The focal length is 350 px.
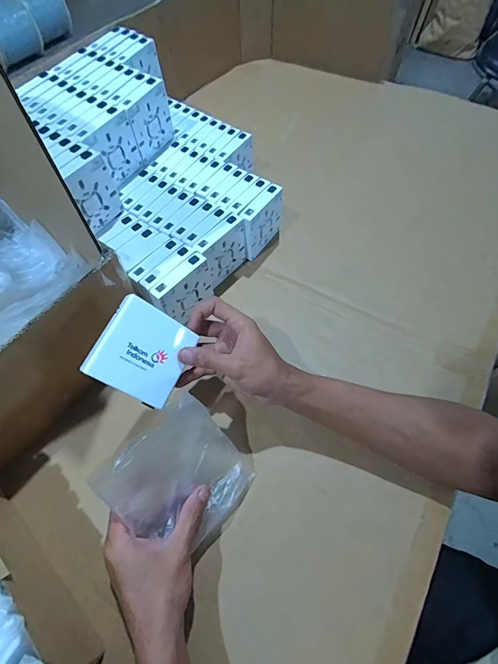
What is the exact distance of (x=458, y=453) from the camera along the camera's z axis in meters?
0.34

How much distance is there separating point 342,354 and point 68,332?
343 mm

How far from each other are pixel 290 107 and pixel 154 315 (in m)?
0.65

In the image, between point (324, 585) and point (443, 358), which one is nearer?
point (324, 585)

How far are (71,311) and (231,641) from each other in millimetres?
358

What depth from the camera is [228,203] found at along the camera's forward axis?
0.51m

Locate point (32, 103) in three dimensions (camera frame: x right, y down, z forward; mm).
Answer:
(-304, -320, 488)

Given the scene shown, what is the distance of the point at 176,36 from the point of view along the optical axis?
0.71m

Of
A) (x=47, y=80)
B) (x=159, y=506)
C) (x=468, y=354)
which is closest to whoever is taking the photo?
(x=159, y=506)

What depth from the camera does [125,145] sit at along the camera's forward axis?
510 mm

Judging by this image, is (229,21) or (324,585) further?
(229,21)

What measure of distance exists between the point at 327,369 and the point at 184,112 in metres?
0.52

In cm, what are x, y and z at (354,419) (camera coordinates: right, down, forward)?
(11.1, 9.2, 36.5)

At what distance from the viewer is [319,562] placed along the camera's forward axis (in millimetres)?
362

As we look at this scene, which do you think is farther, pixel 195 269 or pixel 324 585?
pixel 195 269

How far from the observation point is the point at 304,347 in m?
0.48

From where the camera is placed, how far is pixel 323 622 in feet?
1.11

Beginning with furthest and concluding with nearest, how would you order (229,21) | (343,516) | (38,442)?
(229,21) → (38,442) → (343,516)

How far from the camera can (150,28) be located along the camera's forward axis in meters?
0.68

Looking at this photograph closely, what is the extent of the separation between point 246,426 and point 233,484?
7.6cm

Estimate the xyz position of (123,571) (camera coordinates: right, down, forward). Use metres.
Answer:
(-0.108, 0.207, 0.299)

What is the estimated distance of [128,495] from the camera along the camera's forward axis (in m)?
0.33

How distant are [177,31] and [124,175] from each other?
41.5 cm
